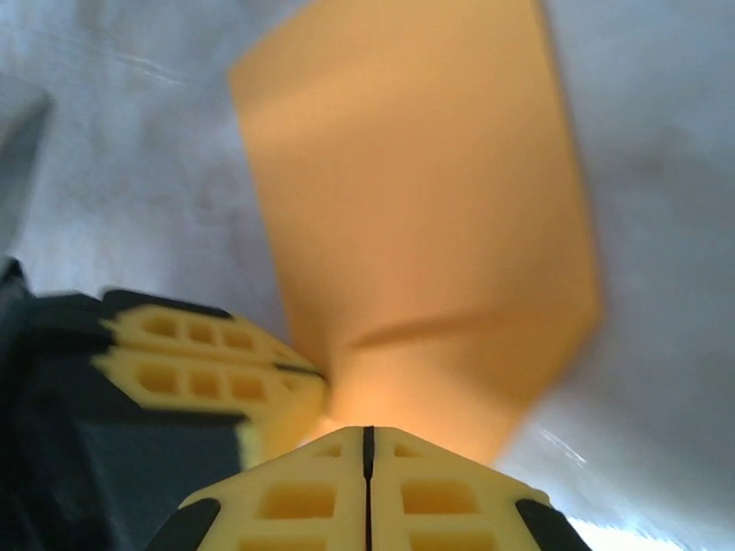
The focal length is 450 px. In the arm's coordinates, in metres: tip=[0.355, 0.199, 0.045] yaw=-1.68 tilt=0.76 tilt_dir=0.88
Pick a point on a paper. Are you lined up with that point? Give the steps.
Paper: pixel (425, 195)
Going straight down, the gripper lands at: (452, 404)
Error right in the image: about -0.008 m
Error up in the image: about 0.055 m
Image right, in the arm's axes = (cos(yaw), sin(yaw)) = (cos(-1.68), sin(-1.68)) = (-0.109, -0.994)
Image up, in the arm's axes = (-sin(yaw), cos(yaw)) = (0.994, -0.109)
Move = error right * image right + error up * image up = -0.008 * (-0.109, -0.994) + 0.055 * (0.994, -0.109) = (0.056, 0.002) m
Target = tip + move = (0.355, 0.199) + (0.056, 0.002) = (0.411, 0.201) m
Distance to move = sqrt(0.056^2 + 0.002^2) = 0.056 m
Lined up (within 0.02 m)? 0.056 >= 0.02, so no
